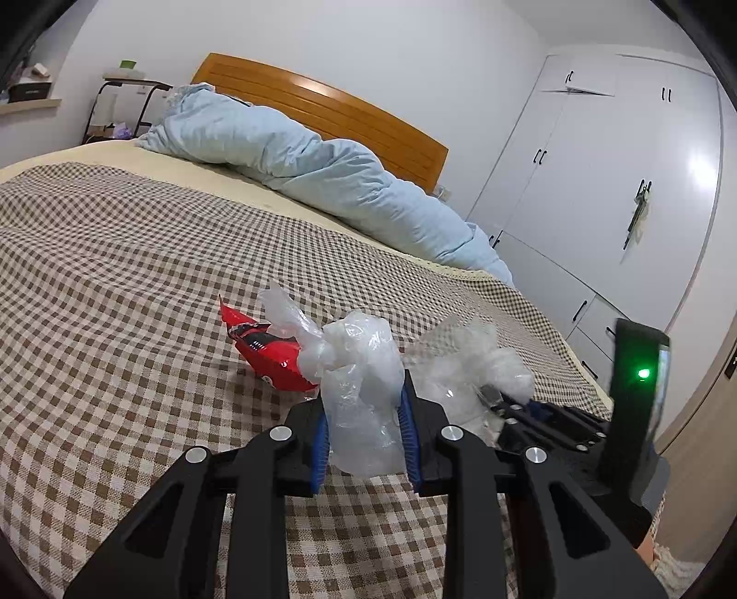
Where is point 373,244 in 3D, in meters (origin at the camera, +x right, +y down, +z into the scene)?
(0.023, -0.163, 0.695)

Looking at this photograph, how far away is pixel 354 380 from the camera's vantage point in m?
0.097

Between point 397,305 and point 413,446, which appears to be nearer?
point 413,446

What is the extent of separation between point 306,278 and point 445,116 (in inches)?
76.48

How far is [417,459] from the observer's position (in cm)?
7.0

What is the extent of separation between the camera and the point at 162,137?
0.666 metres

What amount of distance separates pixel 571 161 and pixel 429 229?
138.8 centimetres

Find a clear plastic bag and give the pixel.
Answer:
(358, 391)

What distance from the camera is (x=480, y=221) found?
1957mm

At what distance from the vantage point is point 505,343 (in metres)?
0.506

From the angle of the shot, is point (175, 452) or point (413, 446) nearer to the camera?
point (413, 446)

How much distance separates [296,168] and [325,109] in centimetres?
103.4

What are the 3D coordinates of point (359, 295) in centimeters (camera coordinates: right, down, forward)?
(-0.6, -1.9, 38.3)

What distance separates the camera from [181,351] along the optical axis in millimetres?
165

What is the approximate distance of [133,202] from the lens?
288 mm

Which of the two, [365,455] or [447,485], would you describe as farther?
[365,455]

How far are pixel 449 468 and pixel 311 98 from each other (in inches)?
72.51

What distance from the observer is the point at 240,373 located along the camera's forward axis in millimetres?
177

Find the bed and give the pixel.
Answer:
(114, 275)

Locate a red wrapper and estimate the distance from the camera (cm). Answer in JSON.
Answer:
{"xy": [269, 353], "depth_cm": 15.4}
